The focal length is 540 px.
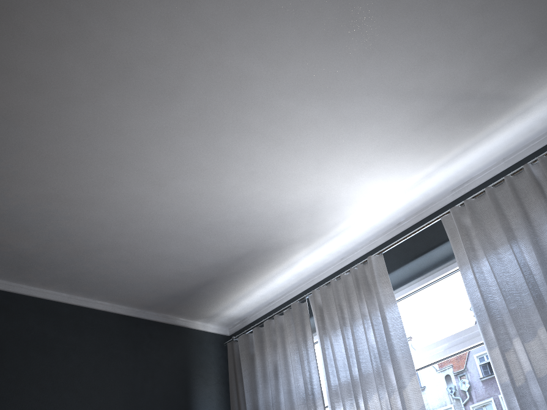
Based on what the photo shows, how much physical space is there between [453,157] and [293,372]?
69.2 inches

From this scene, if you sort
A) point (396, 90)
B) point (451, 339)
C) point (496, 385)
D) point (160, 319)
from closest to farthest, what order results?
point (396, 90)
point (496, 385)
point (451, 339)
point (160, 319)

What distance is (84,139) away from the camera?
258cm

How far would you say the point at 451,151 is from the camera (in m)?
2.98

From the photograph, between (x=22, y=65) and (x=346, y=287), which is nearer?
(x=22, y=65)

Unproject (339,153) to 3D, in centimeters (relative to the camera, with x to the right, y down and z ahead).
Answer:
(35, -27, 288)

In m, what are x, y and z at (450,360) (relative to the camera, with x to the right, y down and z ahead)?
(1.06, 0.93, 3.21)

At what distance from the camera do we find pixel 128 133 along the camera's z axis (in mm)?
2582

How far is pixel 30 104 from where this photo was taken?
93.4 inches

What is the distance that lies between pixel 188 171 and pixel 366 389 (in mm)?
1596

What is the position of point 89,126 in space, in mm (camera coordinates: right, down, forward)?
(-848, -359, 2521)

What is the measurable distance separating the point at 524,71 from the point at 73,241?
262cm

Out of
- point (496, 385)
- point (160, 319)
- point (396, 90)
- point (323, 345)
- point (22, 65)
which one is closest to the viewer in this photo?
point (22, 65)

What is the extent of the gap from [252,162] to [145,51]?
2.82ft

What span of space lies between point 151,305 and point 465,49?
2.83m

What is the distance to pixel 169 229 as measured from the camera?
129 inches

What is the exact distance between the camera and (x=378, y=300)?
3.21 meters

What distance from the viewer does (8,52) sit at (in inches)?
84.7

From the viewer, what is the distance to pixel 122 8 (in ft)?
6.73

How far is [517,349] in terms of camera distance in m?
2.54

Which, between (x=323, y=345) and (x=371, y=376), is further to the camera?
(x=323, y=345)

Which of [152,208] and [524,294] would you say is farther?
[152,208]

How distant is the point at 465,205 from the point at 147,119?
1736mm
